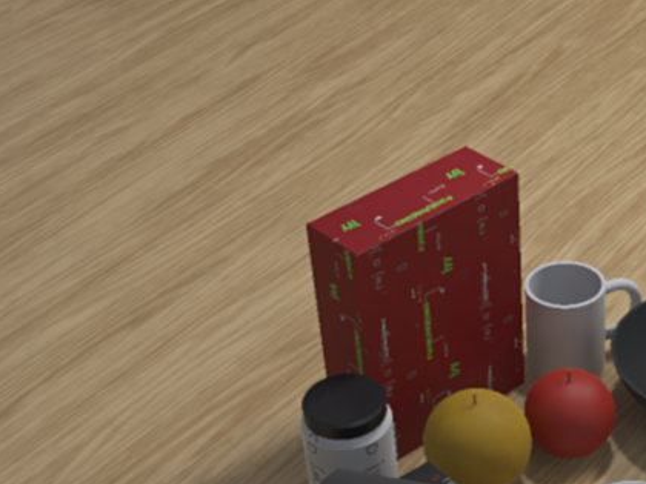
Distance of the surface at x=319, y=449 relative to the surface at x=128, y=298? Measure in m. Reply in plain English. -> The surface at x=128, y=298 and the surface at x=319, y=449 are 0.387 meters apart.
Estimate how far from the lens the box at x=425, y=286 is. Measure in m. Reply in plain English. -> From where the picture was taken, the box at x=425, y=286 is about 1.041 meters away.
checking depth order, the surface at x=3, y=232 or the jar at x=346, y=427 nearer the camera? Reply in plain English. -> Of the surface at x=3, y=232 and the jar at x=346, y=427, the camera is closer to the jar at x=346, y=427.
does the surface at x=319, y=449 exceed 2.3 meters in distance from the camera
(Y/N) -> N
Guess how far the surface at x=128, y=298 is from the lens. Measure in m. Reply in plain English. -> From the lens, the surface at x=128, y=298 is about 1.332 meters away.
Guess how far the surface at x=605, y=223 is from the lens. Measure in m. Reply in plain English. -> The z-distance from the camera to the surface at x=605, y=223 is 1.354 meters.
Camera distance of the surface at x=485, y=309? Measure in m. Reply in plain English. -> Judging by eye, the surface at x=485, y=309 is 1.095 meters from the camera.
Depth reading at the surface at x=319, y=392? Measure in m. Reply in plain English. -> In this image, the depth of the surface at x=319, y=392 is roughly 1.019 meters.
